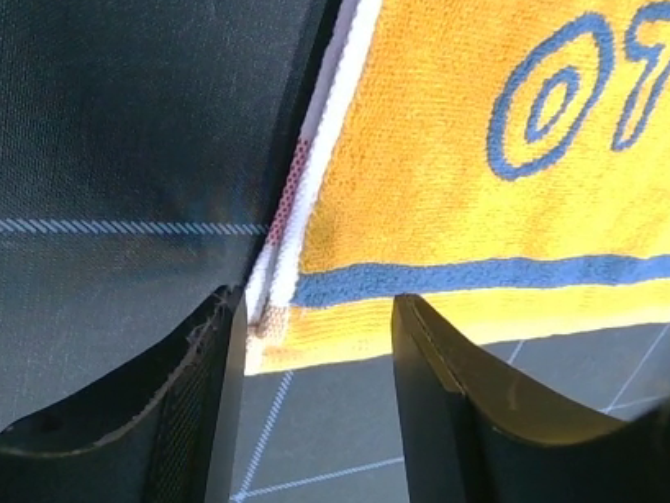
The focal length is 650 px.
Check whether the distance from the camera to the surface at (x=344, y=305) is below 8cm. no
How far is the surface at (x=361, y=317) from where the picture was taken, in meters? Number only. 0.184
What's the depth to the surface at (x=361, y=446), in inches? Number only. 9.5
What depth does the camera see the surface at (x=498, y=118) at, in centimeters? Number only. 16.5
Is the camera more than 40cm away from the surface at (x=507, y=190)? no
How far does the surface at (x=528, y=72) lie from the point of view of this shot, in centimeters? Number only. 16.1
